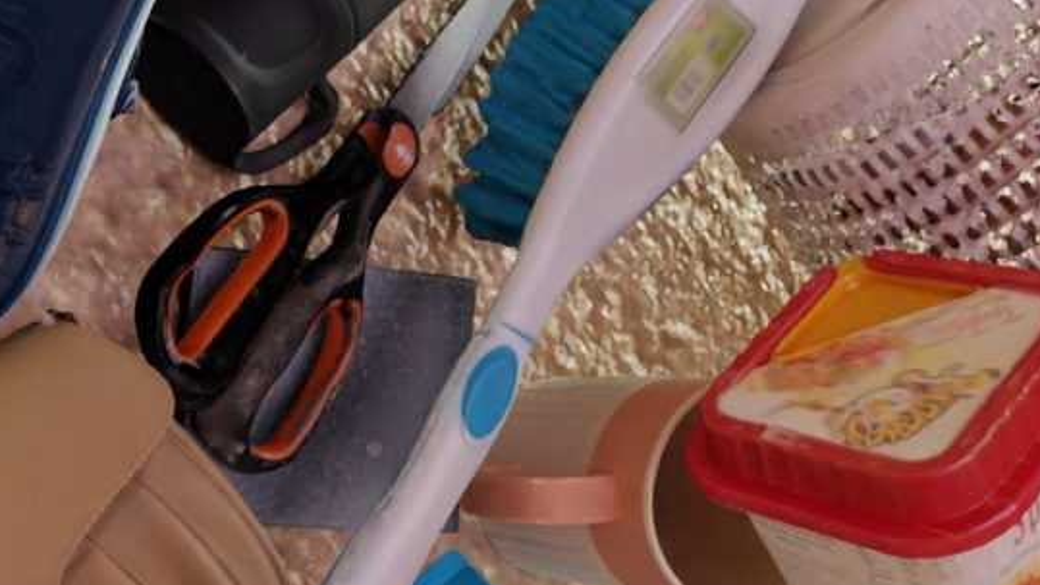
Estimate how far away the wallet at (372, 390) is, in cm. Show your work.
Edges: (192, 300), (476, 300)
Actual size ≈ 10.1 cm
Size in the image = 476 - 192 = 284 px
Focal length ≈ 1770 px
Depth = focal length · actual size / size in the image = 1770 · 10.1 / 284 = 62.9 cm
